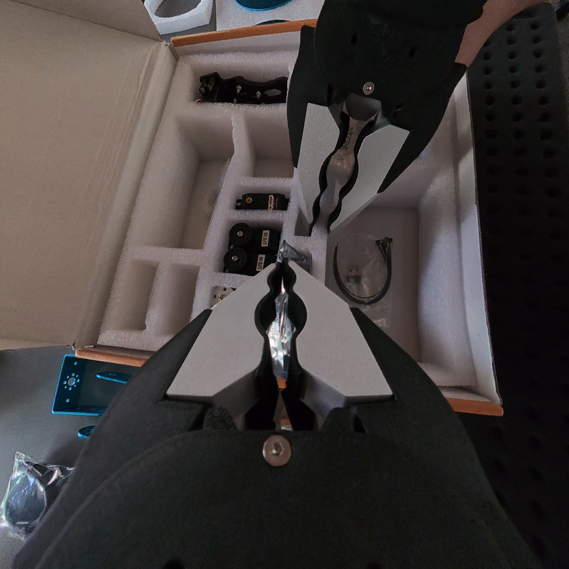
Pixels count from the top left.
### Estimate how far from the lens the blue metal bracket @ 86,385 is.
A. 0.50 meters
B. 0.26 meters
B.

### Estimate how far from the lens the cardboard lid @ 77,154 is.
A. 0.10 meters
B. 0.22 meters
B.

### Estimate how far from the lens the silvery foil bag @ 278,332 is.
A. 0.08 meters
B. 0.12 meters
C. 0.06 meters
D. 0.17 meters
D.

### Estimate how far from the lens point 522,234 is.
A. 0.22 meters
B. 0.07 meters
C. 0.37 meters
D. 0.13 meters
A.

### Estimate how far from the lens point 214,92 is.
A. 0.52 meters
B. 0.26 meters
B.

